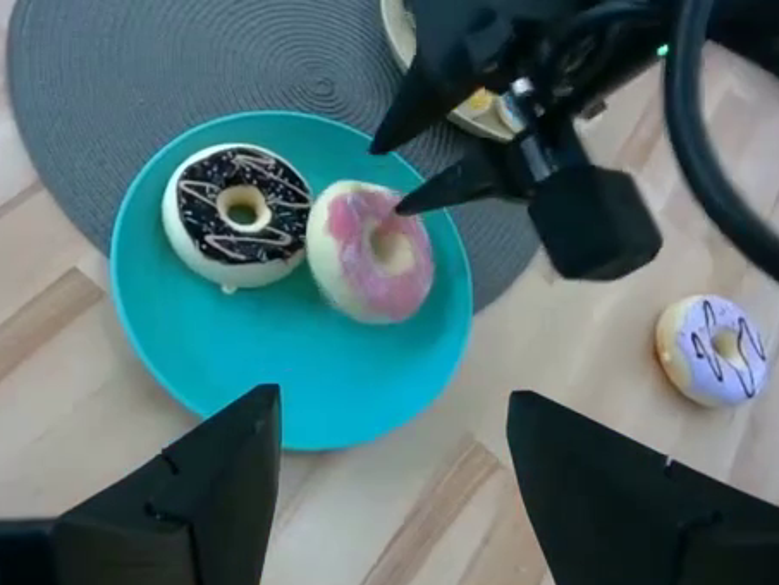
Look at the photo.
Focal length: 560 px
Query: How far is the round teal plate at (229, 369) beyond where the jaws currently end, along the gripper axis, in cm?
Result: 15.7
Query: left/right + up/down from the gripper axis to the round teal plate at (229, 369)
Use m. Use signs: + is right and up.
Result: -0.072, -0.064
